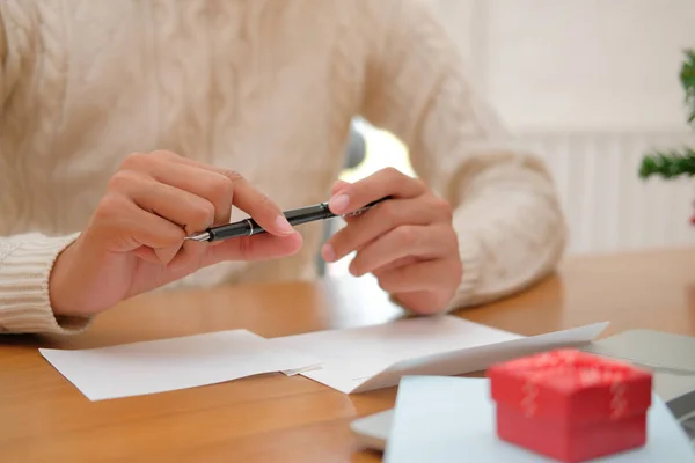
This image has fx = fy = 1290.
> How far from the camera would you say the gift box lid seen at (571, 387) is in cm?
57.6cm
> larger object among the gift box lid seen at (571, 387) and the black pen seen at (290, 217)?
the black pen
